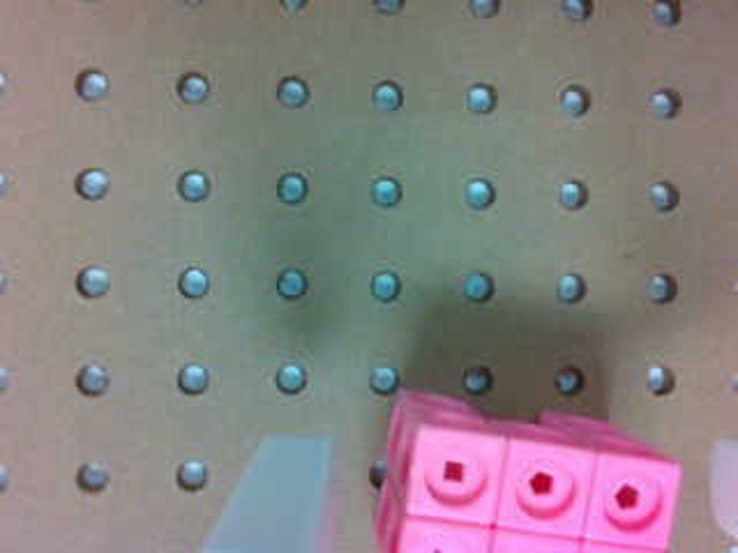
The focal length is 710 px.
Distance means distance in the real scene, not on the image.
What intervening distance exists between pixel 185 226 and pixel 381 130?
54 mm

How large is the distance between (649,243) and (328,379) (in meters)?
0.090

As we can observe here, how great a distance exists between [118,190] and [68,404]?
0.053 meters

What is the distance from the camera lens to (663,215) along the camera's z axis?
184mm

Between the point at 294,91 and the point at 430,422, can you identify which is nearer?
the point at 430,422

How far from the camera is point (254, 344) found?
0.176 meters

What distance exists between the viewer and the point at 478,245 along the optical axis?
0.591ft

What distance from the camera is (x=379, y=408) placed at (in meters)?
0.179

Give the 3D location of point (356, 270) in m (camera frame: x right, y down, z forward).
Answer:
(-0.004, -0.001, 0.178)

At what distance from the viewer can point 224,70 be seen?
0.571 ft

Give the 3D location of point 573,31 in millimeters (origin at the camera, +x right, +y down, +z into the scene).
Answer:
(51, -62, 181)

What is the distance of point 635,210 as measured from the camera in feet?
0.601

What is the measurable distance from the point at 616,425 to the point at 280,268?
0.096 m

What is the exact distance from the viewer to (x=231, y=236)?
0.175 metres

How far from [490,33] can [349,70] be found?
0.121 ft

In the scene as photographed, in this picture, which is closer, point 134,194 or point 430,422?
point 430,422

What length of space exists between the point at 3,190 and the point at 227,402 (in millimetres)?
74

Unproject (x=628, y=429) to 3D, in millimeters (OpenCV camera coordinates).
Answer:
(67, 40, 184)

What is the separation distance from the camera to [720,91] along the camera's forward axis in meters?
0.185

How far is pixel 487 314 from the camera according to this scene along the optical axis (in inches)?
7.11

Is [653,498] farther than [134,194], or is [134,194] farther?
[134,194]
